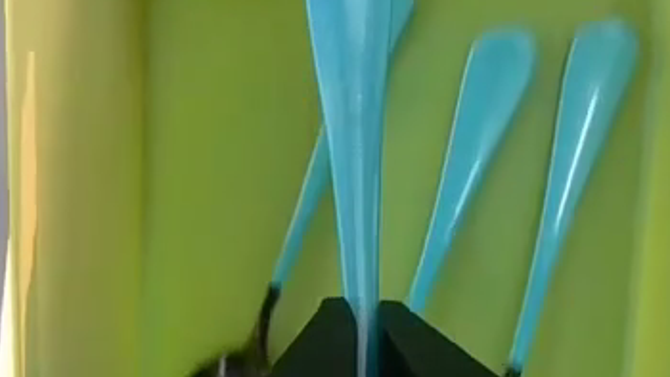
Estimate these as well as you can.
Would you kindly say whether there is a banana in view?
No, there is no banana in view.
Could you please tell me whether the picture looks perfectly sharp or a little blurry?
The picture looks a little blurry, with soft edges and some smearing.
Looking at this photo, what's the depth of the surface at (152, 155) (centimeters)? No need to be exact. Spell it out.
twenty-two centimetres
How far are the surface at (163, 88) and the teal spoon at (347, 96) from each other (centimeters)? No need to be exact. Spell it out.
eleven centimetres
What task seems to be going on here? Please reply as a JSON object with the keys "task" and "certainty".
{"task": "picking up or placing a blue-handled utensil in a green container", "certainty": "moderate"}
